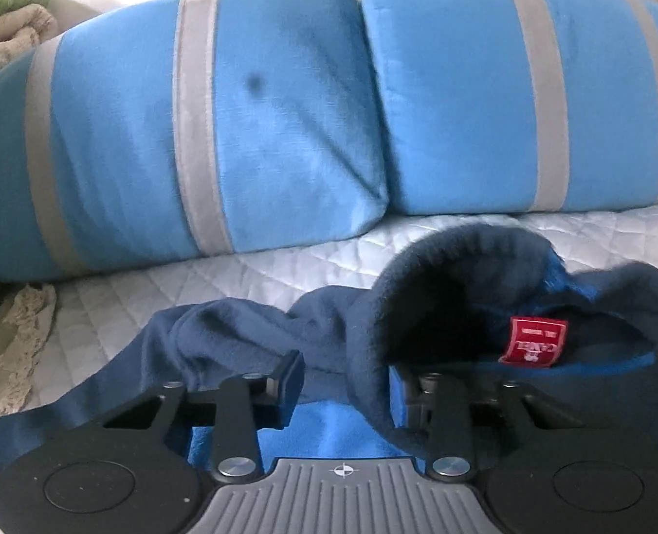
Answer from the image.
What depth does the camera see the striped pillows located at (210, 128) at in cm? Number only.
31.6

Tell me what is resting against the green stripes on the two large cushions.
The cushions' stripes are grey, not green.

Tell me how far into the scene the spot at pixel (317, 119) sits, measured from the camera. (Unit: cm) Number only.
32.1

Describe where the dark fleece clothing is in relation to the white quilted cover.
The dark fleece clothing is lying on top of the white quilted cover.

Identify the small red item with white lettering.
It is a label sewn into the clothing.

